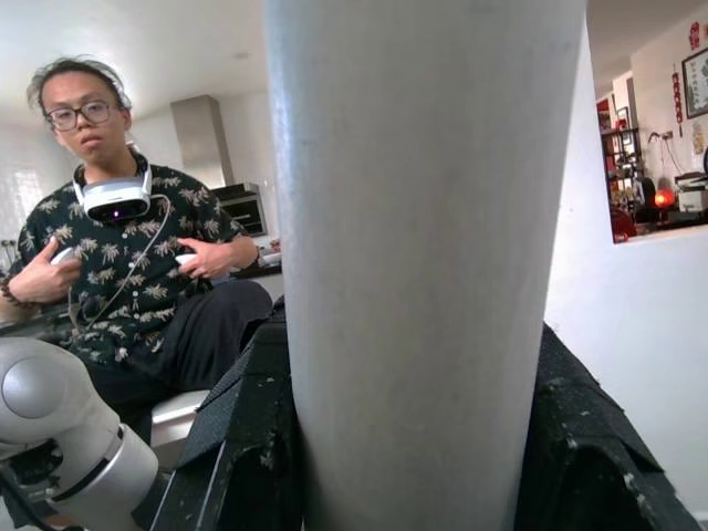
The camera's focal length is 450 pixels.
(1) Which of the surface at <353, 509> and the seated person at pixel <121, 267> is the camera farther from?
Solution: The seated person at pixel <121, 267>.
